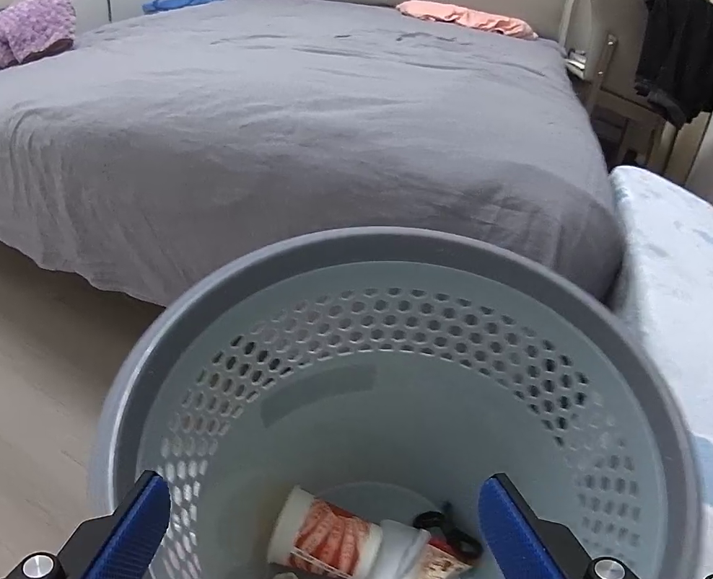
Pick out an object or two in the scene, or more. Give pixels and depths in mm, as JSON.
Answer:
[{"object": "grey basket", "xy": [210, 381], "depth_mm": 221}]

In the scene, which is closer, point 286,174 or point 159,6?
point 286,174

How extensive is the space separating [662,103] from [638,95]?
0.266 metres

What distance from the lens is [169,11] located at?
161.7cm

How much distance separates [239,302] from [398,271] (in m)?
0.095

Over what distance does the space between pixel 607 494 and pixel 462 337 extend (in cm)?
13.5

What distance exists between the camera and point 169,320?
0.188 metres

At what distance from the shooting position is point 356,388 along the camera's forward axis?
31.4cm

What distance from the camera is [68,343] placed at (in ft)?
2.488

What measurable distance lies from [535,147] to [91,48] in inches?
42.37

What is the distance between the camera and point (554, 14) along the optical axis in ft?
5.392

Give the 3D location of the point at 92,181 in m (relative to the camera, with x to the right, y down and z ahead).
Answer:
(-0.323, -0.148, 0.472)

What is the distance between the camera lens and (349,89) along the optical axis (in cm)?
43.6

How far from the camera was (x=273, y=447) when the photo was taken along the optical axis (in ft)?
0.972

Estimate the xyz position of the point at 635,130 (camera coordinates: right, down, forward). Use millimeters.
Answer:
(1222, -745, 1586)

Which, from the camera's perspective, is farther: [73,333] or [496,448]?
[73,333]

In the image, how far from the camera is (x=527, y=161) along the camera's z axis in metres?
0.346

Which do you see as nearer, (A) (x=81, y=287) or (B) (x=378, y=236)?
(B) (x=378, y=236)
